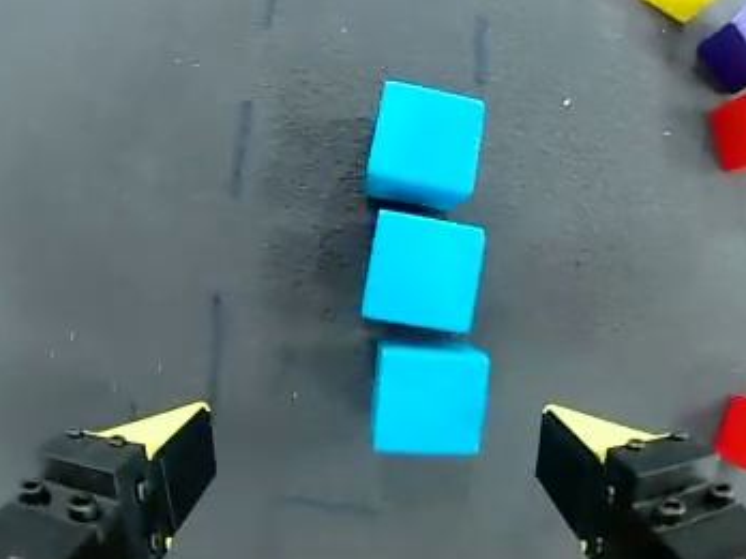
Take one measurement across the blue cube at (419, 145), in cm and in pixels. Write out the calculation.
True size ~ 3.0 cm
Edge pixels: (373, 137), (476, 156)
Size in pixels = sqrt((476 - 373)**2 + (156 - 137)**2) = 105 px
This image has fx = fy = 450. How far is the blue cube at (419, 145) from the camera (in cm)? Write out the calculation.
Depth = focal length * true size / size in pixels = 450 * 3.0 / 105 = 12.9 cm
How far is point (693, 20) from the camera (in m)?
0.166
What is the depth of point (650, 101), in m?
0.160
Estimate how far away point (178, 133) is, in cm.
15.2
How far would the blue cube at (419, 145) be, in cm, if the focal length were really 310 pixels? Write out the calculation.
Depth = focal length * true size / size in pixels = 310 * 3.0 / 105 = 8.9 cm
